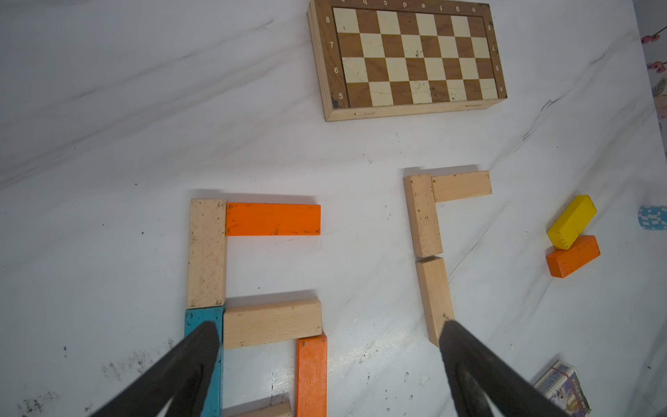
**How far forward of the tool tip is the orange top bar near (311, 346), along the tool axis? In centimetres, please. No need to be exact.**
~8 cm

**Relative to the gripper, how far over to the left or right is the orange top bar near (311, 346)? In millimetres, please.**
Left 18 mm

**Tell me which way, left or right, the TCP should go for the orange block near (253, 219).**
Left

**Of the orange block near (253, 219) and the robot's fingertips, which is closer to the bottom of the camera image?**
The robot's fingertips

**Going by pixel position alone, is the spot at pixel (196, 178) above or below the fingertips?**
Above

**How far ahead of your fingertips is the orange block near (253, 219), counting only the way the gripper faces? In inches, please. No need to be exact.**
~5 in

